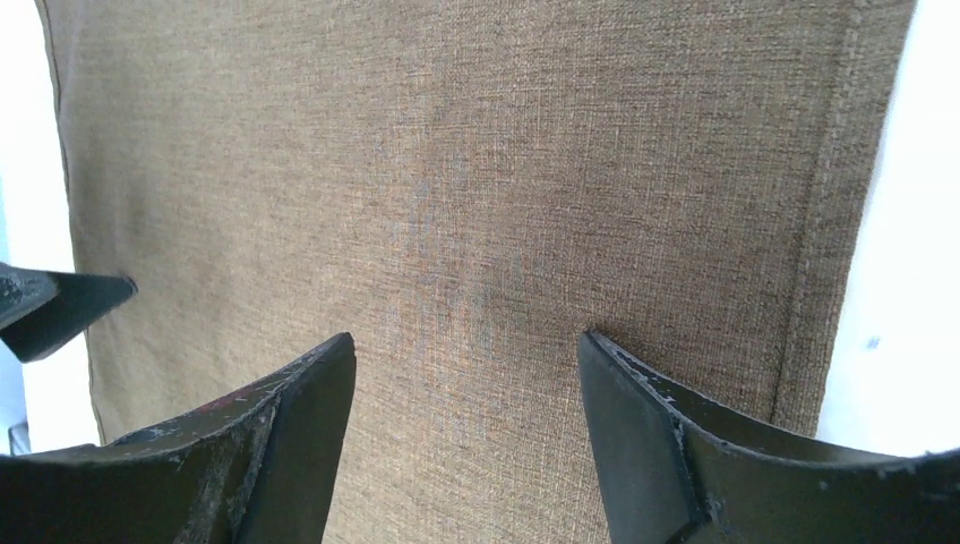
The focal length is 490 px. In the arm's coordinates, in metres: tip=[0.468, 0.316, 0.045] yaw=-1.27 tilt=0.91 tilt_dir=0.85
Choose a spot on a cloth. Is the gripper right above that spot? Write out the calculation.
Cloth: pixel (461, 180)
Spot straight below the gripper: (505, 328)
Error right in the picture ~ -0.016 m
Error up in the picture ~ 0.050 m
Picture right, in the arm's axes = (cos(yaw), sin(yaw)) = (cos(-1.27), sin(-1.27)) = (0.296, -0.955)
Picture up, in the arm's axes = (-sin(yaw), cos(yaw)) = (0.955, 0.296)
Move = error right * picture right + error up * picture up = -0.016 * (0.296, -0.955) + 0.050 * (0.955, 0.296) = (0.043, 0.030) m
Target = tip + move = (0.468, 0.316) + (0.043, 0.030) = (0.511, 0.346) m
Length of the move = sqrt(0.043**2 + 0.030**2) = 0.052 m
Lined up (within 0.02 m)? 0.052 >= 0.02, so no
